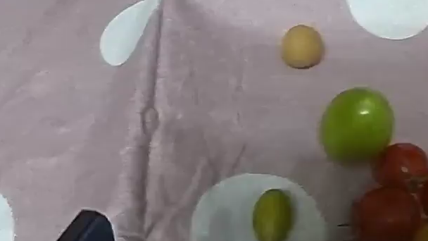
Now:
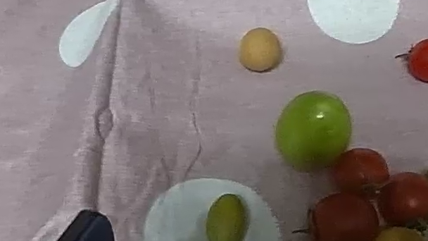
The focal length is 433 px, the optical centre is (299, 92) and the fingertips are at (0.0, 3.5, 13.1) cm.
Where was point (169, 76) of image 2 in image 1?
[212, 74]
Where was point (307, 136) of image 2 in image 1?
[351, 132]
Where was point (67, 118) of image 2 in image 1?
[111, 116]
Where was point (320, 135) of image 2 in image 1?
[363, 131]
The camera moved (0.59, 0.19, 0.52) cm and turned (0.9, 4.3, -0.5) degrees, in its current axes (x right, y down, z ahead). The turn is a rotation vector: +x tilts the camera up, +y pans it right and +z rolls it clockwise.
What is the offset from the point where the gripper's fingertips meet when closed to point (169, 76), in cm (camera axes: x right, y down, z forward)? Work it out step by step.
In image 1: (212, 74)
Lens distortion: small
With the camera's turn undone = (212, 74) rotated by (-0.9, -4.3, 0.5) degrees = (178, 80)
Disparity in x = 178 − 169 = 9 px, too small to triangulate
Estimated depth ≈ 25.2 cm
Right of the camera ≈ -7.9 cm
Down from the camera ≈ -1.0 cm
From the fingertips = (right, down, depth) − fingertips = (-7.9, -1.0, 25.2) − (0.0, 3.5, 13.1) = (-7.9, -4.5, 12.1) cm
Is that point where the fingertips would close? no
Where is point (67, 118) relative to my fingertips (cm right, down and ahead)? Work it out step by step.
In image 1: (111, 116)
Lens distortion: too large to triangulate
Estimated depth ≈ 22.4 cm
Right of the camera ≈ -13.4 cm
Down from the camera ≈ 1.5 cm
From the fingertips = (right, down, depth) − fingertips = (-13.4, 1.5, 22.4) − (0.0, 3.5, 13.1) = (-13.4, -2.0, 9.3) cm
Is that point where the fingertips would close? no
